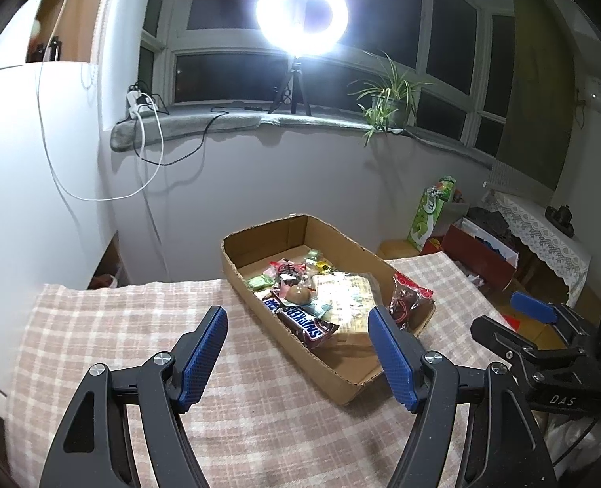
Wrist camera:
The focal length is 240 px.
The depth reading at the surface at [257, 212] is 72.4 centimeters.
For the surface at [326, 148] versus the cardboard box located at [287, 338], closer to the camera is the cardboard box located at [287, 338].
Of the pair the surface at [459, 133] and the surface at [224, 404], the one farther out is the surface at [459, 133].
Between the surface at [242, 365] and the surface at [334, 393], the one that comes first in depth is the surface at [334, 393].
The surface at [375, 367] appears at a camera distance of 24.5 centimeters.
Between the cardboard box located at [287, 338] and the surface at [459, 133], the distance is 222.5 centimeters.
